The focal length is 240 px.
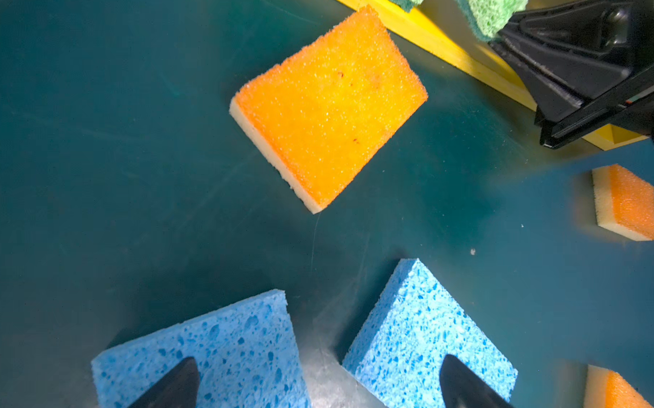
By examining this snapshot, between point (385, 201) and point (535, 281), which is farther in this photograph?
point (535, 281)

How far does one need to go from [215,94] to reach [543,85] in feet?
0.708

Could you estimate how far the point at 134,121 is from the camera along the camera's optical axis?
11.3 cm

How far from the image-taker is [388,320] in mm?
136

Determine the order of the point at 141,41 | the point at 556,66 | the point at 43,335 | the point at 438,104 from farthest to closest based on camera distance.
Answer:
the point at 438,104
the point at 556,66
the point at 141,41
the point at 43,335

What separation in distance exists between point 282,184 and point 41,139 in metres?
0.101

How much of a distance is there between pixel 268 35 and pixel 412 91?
9.6 centimetres

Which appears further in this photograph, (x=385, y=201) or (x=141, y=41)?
(x=385, y=201)

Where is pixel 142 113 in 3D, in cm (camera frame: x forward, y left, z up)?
(11.5, 8.8, 4.0)

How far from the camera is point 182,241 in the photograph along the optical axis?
0.112m

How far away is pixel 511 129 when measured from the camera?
0.249m

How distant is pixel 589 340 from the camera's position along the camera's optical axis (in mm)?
251

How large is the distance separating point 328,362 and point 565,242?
0.284m

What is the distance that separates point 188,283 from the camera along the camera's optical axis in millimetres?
109

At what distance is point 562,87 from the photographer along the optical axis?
0.175 meters

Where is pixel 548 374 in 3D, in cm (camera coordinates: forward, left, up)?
(21.3, -20.0, -14.3)

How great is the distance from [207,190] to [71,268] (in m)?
0.060

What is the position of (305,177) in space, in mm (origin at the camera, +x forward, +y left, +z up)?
(125, 11, 12)

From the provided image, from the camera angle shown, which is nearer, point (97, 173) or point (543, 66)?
point (97, 173)

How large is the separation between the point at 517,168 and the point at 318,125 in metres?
0.219

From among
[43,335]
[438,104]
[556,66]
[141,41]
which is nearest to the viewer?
[43,335]

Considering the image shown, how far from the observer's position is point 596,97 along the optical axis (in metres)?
0.165

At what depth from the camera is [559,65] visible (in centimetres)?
16.6
